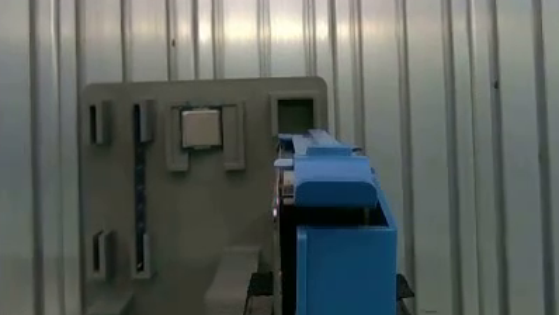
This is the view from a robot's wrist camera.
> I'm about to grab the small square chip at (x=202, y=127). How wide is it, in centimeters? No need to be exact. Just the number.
3
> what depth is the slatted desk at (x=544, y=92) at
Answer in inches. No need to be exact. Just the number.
19
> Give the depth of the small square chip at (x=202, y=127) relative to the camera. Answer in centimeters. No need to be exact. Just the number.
46
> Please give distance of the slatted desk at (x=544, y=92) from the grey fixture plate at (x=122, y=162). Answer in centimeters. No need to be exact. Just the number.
37
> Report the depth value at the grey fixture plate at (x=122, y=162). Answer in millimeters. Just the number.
470
